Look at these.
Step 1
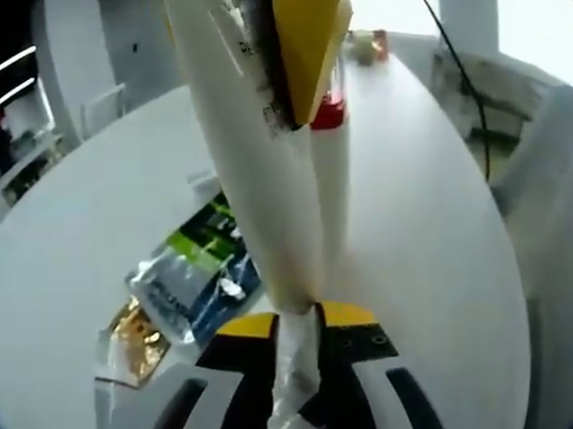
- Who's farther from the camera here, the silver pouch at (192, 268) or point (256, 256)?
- The silver pouch at (192, 268).
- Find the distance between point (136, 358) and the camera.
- 13.4 cm.
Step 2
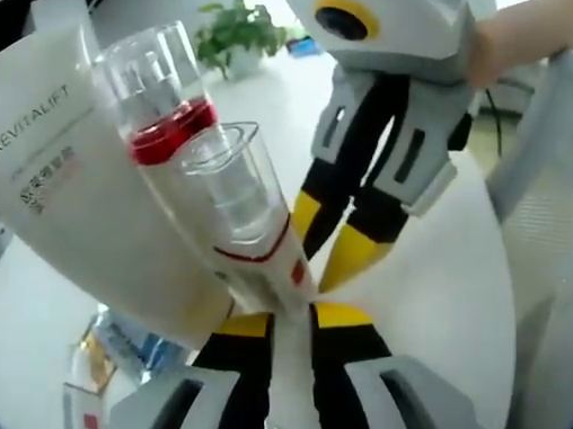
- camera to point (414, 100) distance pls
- 9.2 cm.
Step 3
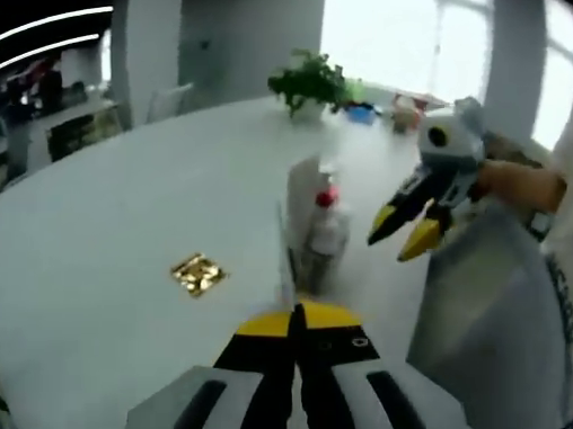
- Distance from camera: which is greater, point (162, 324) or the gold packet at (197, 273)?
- The gold packet at (197, 273).
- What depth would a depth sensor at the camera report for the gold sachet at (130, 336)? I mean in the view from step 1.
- 14.9 cm.
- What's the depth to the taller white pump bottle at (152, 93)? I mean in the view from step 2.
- 7.0 cm.
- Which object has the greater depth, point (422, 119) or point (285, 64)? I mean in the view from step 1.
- Point (422, 119).
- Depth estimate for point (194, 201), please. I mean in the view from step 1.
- 27.6 cm.
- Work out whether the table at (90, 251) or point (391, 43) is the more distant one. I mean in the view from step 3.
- Point (391, 43).
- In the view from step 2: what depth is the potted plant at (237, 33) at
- 63.7 cm.
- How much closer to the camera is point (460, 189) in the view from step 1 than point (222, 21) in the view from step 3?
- 209.1 cm.
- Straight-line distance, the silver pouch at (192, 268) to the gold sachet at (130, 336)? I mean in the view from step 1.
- 8.6 cm.
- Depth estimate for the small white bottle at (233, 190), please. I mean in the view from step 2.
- 7.0 cm.
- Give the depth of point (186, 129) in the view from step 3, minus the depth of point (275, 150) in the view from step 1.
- 84.2 cm.
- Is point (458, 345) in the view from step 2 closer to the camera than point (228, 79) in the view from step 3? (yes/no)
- Yes.
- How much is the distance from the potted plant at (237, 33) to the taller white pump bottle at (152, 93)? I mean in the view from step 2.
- 81.6 cm.
